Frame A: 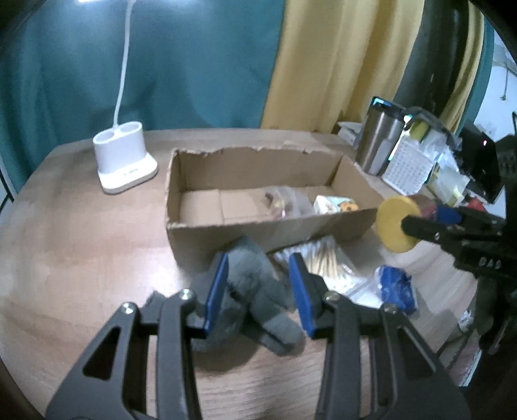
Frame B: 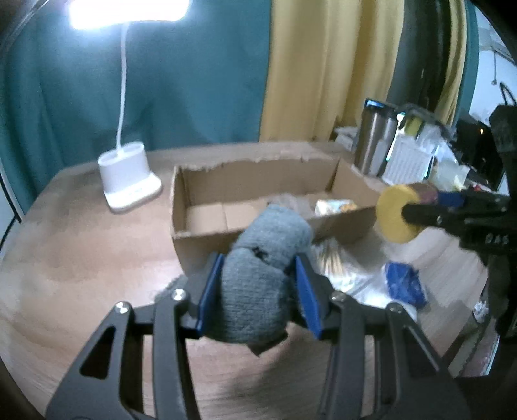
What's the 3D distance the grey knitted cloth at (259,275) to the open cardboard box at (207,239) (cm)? 8.1 cm
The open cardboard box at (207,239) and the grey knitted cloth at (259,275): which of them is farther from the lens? The open cardboard box
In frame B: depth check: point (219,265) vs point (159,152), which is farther Point (159,152)
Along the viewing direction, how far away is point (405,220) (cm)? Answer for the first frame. 13.8 cm
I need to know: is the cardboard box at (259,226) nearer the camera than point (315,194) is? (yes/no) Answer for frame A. Yes
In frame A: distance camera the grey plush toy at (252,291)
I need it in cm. 15.0 cm
